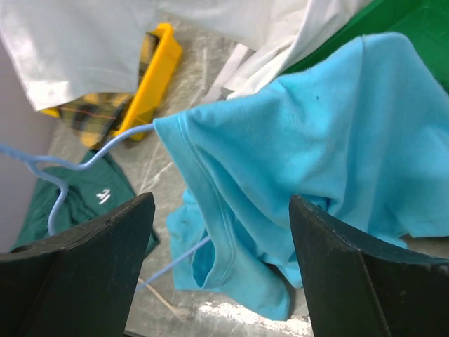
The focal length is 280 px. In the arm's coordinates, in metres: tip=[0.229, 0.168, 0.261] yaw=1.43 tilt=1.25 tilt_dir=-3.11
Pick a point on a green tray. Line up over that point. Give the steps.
Green tray: pixel (421, 20)
Spot straight below the gripper: (262, 217)
Offset right in the image ≈ 0.167 m
Offset up in the image ≈ 0.283 m
Image right, in the arm's axes = (cos(yaw), sin(yaw)) = (cos(1.43), sin(1.43)) = (0.140, 0.990)
Image up, in the arm's axes = (-sin(yaw), cos(yaw)) = (-0.990, 0.140)
Move = offset right × image right + offset up × image up = 0.167 × (0.140, 0.990) + 0.283 × (-0.990, 0.140) = (-0.257, 0.205) m
New position = tip + move = (0.229, 0.168) + (-0.257, 0.205) = (-0.028, 0.373) m
Length of the move = √((-0.257)² + 0.205²) = 0.329 m
Lined up before the move (within 0.02 m)? 0.329 ≥ 0.02, so no
